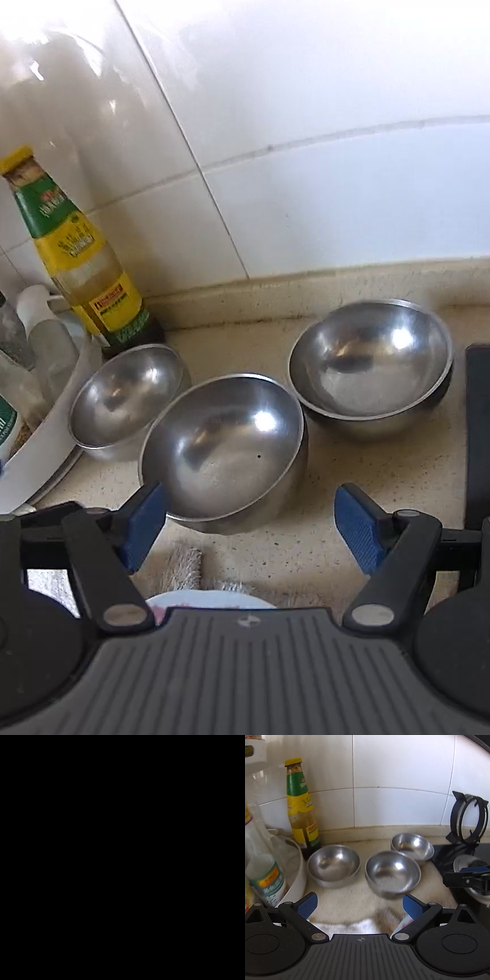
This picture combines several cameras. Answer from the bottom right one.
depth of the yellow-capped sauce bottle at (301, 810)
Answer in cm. 27.4 cm.
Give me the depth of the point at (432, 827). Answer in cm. 45.8 cm.
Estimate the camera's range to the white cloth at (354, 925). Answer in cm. That's 23.0 cm.
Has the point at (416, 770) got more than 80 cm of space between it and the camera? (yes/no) No.
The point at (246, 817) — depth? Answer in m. I'd estimate 0.121 m.
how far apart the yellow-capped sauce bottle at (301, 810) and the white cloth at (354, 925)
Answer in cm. Close to 26.1 cm.
